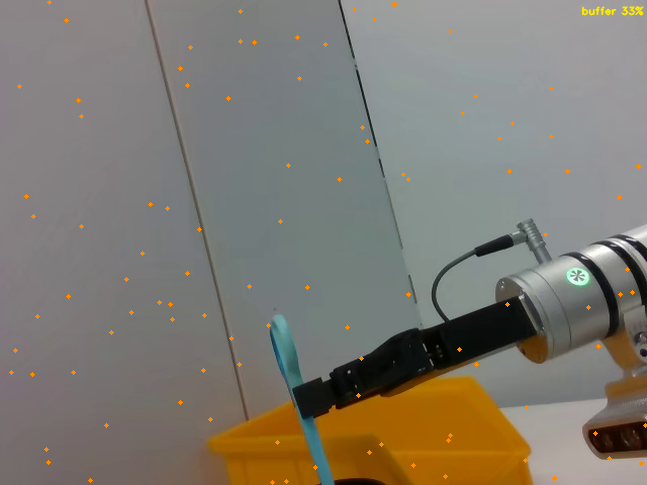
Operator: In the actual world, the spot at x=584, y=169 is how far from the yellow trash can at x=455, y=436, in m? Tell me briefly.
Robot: 0.465 meters
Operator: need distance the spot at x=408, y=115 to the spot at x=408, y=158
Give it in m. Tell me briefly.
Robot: Roughly 0.064 meters.
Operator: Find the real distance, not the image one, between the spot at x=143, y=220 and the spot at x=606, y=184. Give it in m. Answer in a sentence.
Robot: My estimate is 0.597 meters.
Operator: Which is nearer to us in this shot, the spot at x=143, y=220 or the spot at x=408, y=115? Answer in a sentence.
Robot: The spot at x=143, y=220 is nearer the lens.
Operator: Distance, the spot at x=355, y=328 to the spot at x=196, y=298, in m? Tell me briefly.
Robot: Straight line: 0.265 meters.
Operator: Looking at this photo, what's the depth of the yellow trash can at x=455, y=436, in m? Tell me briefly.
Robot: Maybe 0.516 meters.
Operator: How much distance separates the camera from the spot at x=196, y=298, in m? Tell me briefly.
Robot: About 0.567 meters from the camera.
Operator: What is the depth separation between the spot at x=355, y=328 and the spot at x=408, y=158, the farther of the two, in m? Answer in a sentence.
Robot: The spot at x=408, y=158 sits 0.139 meters further back.
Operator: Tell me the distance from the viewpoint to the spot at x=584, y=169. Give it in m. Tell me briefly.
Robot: 0.820 meters, roughly.
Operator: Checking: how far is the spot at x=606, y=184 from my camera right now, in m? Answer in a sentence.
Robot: I'd estimate 0.811 meters.
